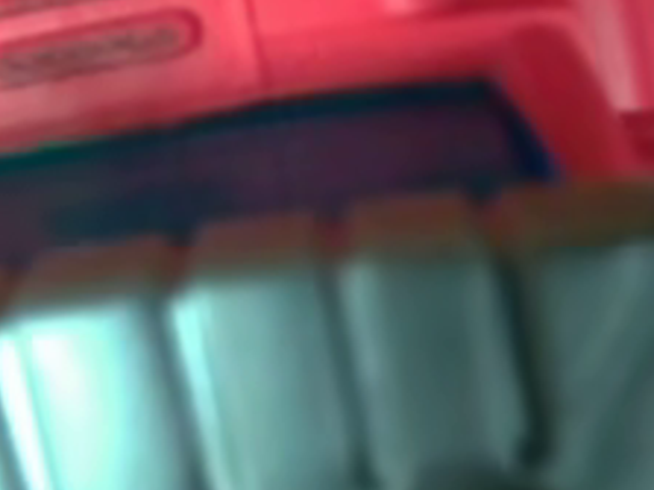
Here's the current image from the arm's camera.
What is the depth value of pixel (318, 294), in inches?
Roughly 1.7 inches

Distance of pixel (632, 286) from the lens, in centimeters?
Roughly 4.3 centimeters

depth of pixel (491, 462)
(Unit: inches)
Roughly 1.7 inches

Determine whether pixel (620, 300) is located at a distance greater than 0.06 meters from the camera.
No

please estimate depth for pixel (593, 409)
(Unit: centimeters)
Roughly 4.3 centimeters

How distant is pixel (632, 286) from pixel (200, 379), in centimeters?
Roughly 2.0 centimeters

